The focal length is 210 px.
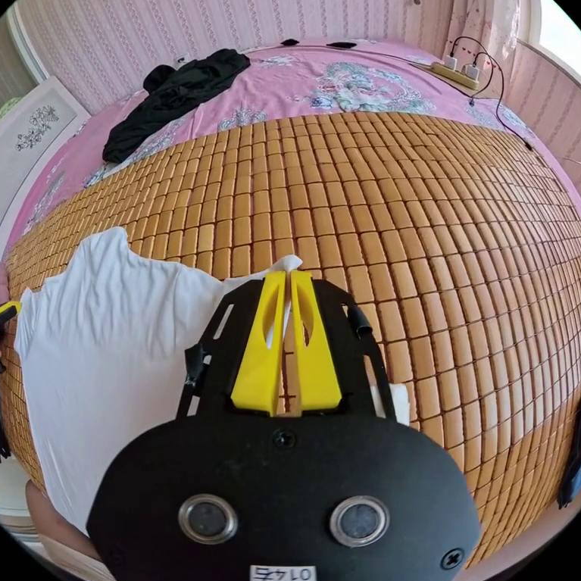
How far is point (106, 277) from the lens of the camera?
0.752 ft

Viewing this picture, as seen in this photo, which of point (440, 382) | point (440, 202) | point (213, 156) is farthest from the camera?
point (213, 156)

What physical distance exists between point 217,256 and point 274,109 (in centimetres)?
32.4

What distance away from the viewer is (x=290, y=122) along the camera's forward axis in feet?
0.94

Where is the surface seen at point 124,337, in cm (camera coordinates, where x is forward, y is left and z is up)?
(20.1, 19.2, -5.9)

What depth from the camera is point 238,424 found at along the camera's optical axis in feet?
0.16

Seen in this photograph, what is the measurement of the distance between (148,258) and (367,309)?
0.835 ft

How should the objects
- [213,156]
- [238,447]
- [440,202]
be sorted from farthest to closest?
[213,156] > [440,202] > [238,447]

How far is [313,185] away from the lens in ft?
0.76

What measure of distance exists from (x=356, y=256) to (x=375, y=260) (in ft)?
0.06

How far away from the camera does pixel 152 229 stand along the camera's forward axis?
24.1 cm

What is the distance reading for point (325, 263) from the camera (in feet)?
0.65

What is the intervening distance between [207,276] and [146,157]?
343 millimetres

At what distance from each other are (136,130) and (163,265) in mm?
411

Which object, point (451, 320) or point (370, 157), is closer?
point (451, 320)

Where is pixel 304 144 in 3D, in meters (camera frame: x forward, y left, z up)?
(0.260, -0.022, 0.209)

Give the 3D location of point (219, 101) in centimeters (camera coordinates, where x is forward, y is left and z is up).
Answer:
(35.9, 16.9, 44.3)

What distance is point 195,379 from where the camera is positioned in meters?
0.07

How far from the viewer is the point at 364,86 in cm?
32.4

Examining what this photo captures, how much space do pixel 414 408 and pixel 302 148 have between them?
13.10 inches

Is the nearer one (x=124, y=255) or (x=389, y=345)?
(x=389, y=345)

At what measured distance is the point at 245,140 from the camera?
0.28m
